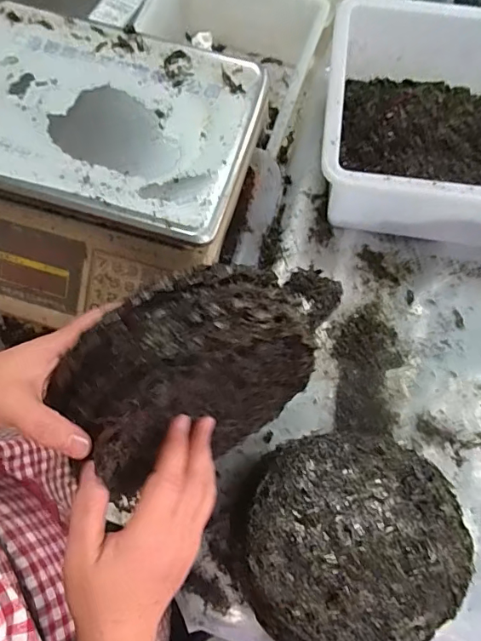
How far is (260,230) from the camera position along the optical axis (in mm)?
641

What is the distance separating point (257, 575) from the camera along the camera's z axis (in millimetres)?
414

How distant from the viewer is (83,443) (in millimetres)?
282

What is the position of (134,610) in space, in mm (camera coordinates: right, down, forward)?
(-67, 185, 270)

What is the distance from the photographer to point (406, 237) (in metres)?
0.67

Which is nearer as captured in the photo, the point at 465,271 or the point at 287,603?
the point at 287,603

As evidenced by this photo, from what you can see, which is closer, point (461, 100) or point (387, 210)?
point (387, 210)

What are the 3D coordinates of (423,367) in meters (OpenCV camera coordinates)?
(0.211, 0.066, 0.581)

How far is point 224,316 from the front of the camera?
30.2cm

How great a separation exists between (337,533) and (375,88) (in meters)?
0.58

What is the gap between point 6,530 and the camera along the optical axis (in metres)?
0.33

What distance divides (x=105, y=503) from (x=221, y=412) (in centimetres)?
11.1

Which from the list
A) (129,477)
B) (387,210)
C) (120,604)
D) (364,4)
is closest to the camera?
(120,604)

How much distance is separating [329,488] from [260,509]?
0.231 feet

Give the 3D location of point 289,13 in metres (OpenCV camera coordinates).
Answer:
(0.072, -0.498, 0.918)

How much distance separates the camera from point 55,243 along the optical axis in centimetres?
51.8

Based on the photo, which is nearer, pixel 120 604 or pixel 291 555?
pixel 120 604

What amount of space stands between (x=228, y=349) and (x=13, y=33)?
0.50 metres

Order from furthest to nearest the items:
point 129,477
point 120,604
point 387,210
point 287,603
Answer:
point 387,210 → point 287,603 → point 129,477 → point 120,604

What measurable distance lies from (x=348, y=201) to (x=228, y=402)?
335 mm

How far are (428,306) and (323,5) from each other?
0.55 m

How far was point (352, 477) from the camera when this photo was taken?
45.8cm

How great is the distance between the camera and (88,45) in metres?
0.58
